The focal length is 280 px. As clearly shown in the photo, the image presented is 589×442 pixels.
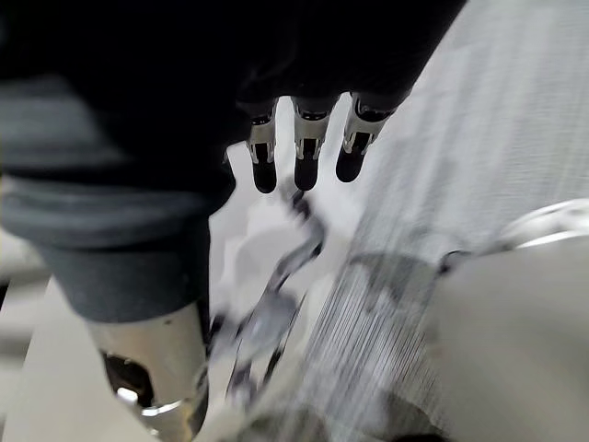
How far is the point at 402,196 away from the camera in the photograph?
0.540m

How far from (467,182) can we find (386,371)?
0.372 m

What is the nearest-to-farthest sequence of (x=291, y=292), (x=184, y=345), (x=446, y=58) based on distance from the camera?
(x=184, y=345), (x=291, y=292), (x=446, y=58)

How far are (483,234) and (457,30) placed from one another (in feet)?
1.288

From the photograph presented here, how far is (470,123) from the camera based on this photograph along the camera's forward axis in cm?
49.7

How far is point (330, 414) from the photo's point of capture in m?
0.552

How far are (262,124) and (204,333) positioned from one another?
0.084m

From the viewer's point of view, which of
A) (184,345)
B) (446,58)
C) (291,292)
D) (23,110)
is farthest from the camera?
(446,58)

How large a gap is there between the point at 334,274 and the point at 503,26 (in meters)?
0.552

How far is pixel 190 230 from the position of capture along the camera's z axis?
59 mm

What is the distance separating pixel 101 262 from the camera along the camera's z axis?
53 mm

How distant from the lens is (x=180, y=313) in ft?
0.216

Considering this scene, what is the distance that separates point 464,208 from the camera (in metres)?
0.487

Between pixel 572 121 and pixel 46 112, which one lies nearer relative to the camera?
pixel 46 112

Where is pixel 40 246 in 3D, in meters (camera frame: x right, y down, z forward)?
(-0.045, 0.003, 0.051)

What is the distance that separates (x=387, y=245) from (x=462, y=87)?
1.054ft

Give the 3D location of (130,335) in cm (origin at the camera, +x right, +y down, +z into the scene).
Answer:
(-3.5, 2.3, 6.2)

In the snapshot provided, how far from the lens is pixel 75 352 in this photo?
0.562 ft

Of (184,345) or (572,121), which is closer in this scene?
(184,345)

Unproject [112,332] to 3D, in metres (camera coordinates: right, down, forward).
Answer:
(-0.038, 0.023, 0.062)

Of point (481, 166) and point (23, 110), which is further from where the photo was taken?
point (481, 166)

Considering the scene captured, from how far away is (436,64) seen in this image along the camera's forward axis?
53.8 cm

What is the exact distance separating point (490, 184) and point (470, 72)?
21.5cm
